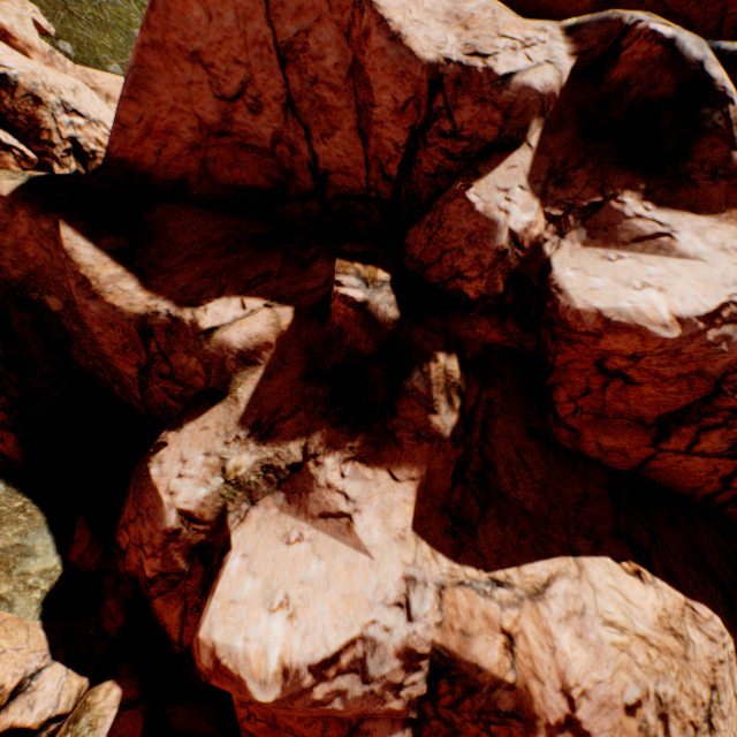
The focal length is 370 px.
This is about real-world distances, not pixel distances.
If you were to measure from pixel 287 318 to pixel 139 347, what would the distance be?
6.32 metres

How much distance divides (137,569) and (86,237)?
14030 mm

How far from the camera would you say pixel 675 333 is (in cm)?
1131

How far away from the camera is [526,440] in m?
14.4

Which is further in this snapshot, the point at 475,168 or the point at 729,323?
the point at 475,168

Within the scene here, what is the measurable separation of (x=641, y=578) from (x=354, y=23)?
76.4 feet

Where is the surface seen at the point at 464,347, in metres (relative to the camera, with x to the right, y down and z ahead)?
(3.91, -0.87, 15.00)

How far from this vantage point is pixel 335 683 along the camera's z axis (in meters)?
10.2

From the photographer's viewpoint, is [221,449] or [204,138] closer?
[221,449]

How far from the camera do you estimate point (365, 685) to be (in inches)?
407

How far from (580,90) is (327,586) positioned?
22.4m

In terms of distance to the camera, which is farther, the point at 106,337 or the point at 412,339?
the point at 106,337

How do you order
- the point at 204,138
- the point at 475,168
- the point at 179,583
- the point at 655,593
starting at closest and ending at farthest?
1. the point at 655,593
2. the point at 179,583
3. the point at 475,168
4. the point at 204,138

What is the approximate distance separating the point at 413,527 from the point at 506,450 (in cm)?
456

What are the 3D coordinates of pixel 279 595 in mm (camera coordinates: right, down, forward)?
(-2793, 7117, 11531)

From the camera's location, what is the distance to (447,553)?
40.2ft

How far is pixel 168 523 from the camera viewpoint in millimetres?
12938

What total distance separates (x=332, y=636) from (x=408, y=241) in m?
15.0

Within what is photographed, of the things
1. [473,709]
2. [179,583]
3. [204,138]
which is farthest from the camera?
[204,138]

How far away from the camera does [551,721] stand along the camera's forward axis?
962 cm

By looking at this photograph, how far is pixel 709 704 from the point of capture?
34.4 ft

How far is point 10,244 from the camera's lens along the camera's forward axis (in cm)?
1584

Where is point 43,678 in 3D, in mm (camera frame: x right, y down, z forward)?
(-11070, 10560, 12539)
